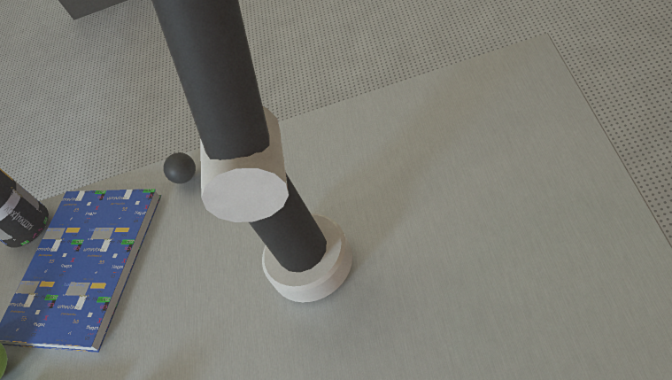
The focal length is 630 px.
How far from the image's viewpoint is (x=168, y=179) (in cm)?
85.8

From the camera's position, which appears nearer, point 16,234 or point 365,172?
point 365,172

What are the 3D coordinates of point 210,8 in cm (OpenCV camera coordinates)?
(-8.5, -12.2, 42.5)

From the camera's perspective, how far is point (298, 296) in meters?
0.693

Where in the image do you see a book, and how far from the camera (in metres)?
(79, 271), 0.817 metres

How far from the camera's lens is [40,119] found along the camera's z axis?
7.023 feet

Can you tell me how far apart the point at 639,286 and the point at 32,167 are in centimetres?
187.6

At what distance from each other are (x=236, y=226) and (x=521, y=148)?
0.362 metres

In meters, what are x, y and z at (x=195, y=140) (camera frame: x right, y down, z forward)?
(-0.409, -0.144, 1.843)

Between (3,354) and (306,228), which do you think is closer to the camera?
(306,228)

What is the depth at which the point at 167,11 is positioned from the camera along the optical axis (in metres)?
0.425

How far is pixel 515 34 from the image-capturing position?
1.700 m

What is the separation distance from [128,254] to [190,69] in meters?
0.416

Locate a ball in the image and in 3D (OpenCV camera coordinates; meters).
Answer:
(179, 167), at (-0.209, -0.029, 0.844)

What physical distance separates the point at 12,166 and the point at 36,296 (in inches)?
54.93

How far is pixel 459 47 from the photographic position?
1.737 meters

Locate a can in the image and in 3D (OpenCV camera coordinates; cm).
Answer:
(3,206), at (-44.0, 2.2, 84.4)

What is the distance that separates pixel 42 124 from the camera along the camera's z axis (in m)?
2.119

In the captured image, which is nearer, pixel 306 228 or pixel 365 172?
pixel 306 228

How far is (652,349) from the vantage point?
1.871ft
